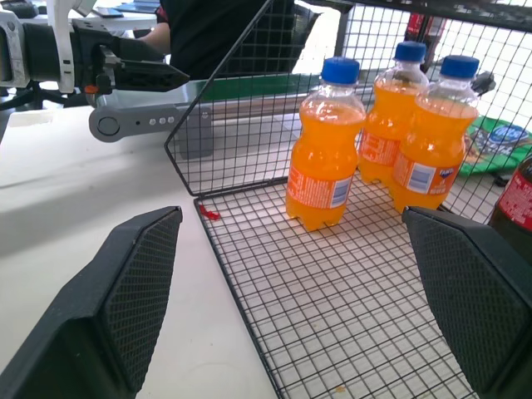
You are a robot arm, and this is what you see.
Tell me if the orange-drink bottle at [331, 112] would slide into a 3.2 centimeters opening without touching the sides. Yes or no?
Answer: No.
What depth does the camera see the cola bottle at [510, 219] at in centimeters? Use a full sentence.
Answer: The estimated depth of the cola bottle at [510, 219] from the camera is 25.3 centimeters.
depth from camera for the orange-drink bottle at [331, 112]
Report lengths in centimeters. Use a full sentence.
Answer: Seen from the camera, the orange-drink bottle at [331, 112] lies at a depth of 27.4 centimeters.
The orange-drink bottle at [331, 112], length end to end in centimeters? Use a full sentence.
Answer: The real-world length of the orange-drink bottle at [331, 112] comes to approximately 16.2 centimeters.
